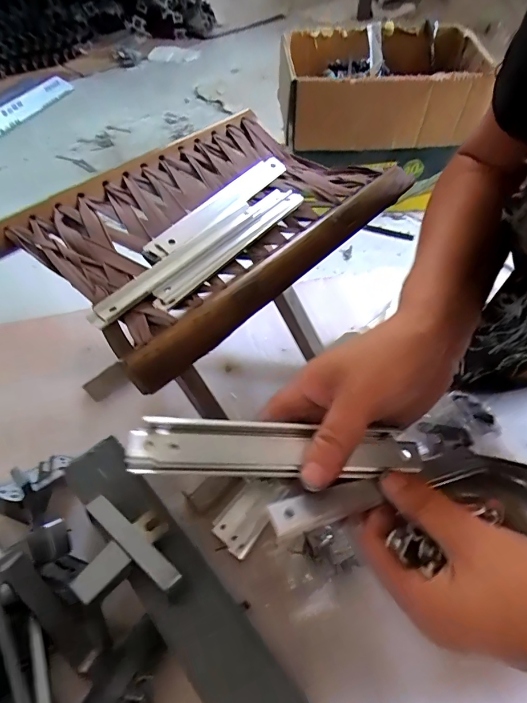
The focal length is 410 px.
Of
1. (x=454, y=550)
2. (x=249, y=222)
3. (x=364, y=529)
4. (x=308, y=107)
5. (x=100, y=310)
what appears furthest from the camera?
(x=308, y=107)

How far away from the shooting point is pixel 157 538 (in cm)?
32.5

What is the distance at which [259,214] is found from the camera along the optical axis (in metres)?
0.354

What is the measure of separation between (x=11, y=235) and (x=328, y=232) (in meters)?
0.261

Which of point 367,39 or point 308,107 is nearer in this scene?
point 308,107

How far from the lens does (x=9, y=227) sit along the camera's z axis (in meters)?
0.337

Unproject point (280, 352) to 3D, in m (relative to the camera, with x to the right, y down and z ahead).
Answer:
(0.025, 0.001, 0.600)

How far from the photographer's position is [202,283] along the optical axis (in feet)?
1.005

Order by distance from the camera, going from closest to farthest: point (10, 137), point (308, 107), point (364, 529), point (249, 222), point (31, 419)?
point (364, 529), point (249, 222), point (31, 419), point (308, 107), point (10, 137)

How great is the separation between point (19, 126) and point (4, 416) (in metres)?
0.811

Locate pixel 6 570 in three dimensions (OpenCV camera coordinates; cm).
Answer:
(-21.1, 18.0, 33.5)

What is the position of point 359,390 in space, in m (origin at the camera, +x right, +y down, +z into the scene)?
(0.053, 0.022, 0.225)

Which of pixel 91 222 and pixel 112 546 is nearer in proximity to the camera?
pixel 112 546

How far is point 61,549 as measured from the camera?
352 mm

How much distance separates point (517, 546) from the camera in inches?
7.59

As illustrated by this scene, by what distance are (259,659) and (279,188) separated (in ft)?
1.278

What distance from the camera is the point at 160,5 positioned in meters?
1.258

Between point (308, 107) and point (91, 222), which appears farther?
point (308, 107)

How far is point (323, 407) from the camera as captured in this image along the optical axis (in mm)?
252

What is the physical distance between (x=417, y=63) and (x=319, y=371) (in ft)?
2.585

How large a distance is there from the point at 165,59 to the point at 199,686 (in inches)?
60.28

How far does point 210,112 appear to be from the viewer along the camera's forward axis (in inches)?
42.07

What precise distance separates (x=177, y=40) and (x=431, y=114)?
1082 millimetres
